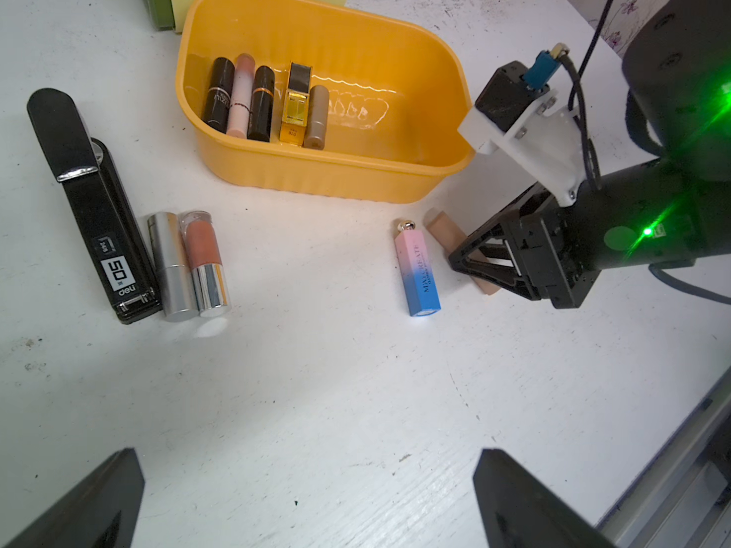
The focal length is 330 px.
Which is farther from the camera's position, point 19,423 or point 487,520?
point 19,423

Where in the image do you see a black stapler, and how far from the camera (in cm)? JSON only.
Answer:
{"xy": [90, 205], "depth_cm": 19.1}

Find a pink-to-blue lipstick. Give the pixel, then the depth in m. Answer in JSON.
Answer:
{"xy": [416, 265], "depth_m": 0.293}

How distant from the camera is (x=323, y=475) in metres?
0.23

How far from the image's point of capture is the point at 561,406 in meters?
0.31

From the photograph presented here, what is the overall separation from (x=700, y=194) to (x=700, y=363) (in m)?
0.29

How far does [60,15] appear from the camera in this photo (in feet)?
0.92

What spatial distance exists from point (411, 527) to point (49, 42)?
48.1 centimetres

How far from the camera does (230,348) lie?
23.3cm

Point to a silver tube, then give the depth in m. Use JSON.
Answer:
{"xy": [171, 268], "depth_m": 0.219}

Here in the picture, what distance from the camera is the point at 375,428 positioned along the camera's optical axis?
0.25m

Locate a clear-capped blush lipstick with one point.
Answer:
[207,263]

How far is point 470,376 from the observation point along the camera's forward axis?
0.29 metres

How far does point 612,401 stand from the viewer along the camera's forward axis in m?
0.34

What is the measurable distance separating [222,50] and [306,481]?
343 millimetres

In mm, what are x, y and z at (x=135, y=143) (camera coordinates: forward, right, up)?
(262, -197, 105)

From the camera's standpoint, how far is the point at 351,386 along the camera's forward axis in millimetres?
255

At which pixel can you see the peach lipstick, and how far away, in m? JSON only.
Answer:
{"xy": [443, 230], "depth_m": 0.326}

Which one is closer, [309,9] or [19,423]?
[19,423]

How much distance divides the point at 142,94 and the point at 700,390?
597 mm

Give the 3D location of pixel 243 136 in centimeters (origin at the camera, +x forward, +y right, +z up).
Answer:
(28.2, -10.8, 11.3)

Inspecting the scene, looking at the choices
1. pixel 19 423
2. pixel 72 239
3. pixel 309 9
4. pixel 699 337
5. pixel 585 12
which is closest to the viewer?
pixel 19 423

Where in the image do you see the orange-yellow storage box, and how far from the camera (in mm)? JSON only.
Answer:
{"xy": [328, 182], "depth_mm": 280}
